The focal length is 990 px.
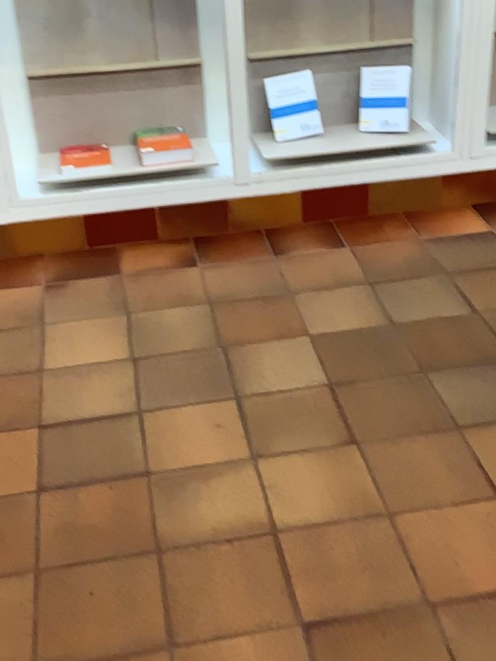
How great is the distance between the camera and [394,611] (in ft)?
6.13

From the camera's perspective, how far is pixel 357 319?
278cm

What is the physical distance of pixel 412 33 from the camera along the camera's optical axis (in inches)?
137

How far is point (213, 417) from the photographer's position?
242cm

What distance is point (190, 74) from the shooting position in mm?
3504

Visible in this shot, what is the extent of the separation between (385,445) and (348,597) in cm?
48

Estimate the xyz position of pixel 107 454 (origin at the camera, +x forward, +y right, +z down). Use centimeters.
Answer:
(232, -33, 29)

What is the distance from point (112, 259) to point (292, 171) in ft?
2.38

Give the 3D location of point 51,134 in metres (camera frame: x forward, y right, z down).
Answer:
(3.44, -0.69, -0.69)

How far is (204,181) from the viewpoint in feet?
11.1

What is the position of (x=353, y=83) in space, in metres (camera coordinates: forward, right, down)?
(3.56, 0.38, -0.90)

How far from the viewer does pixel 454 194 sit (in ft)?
11.2

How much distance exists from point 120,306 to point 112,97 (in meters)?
0.95

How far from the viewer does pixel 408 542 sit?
6.62 ft

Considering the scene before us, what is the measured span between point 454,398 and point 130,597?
96cm

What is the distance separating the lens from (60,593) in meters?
1.94
